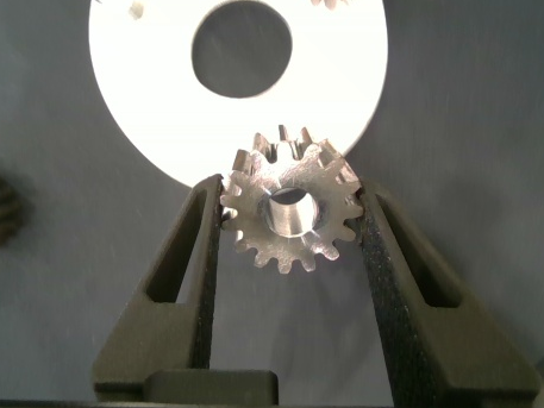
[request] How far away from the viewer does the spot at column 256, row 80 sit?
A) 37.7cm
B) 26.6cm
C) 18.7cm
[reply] C)
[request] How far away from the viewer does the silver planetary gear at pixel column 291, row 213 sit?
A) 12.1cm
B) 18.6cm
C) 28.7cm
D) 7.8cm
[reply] A)
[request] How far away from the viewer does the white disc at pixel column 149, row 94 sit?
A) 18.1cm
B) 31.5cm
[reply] A)
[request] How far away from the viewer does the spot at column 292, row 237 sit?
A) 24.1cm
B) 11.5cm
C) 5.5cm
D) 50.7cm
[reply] B)
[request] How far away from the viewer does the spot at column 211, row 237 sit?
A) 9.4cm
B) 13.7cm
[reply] A)
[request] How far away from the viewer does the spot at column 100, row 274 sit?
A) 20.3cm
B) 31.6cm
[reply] A)
